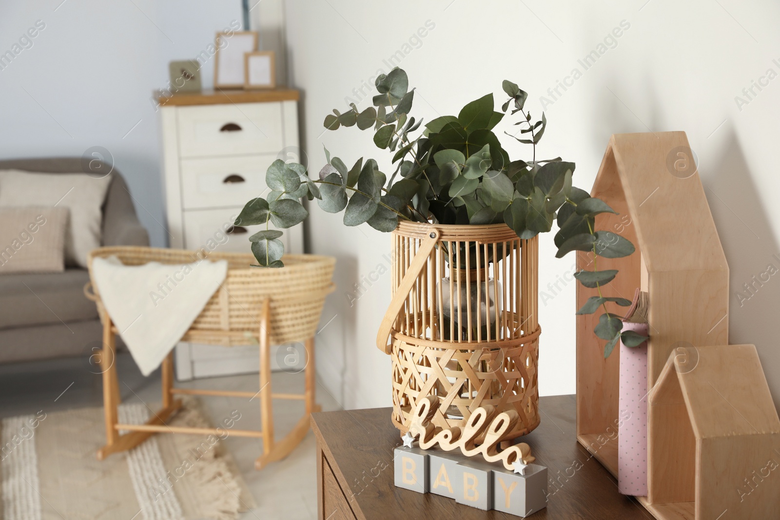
What's the z-distance of the glass vase inside basket at (477,306) from the camera (feet)?
Answer:
From where the picture was taken, the glass vase inside basket at (477,306) is about 5 ft away.
Work out how far the wicker moses basket at (229,327) is from the camera's viewpoint. Report lengths in feet.
Answer:
The wicker moses basket at (229,327) is at a depth of 11 ft.
distance the white blanket at (154,301) and the grey letter block at (476,483)
Report lengths in feet.
Answer:
The vector from the white blanket at (154,301) to the grey letter block at (476,483) has a length of 7 ft.
Compare the depth of the spot at (697,408) and the white blanket; which is closer to the camera?
Answer:
Depth-wise, of the spot at (697,408) and the white blanket, the nearer is the spot at (697,408).
What's the length of the vector from the wicker moses basket at (229,327) to the glass vase inside basket at (477,306) (feet)?
Answer:
distance from the wicker moses basket at (229,327) to the glass vase inside basket at (477,306) is roughly 7 ft
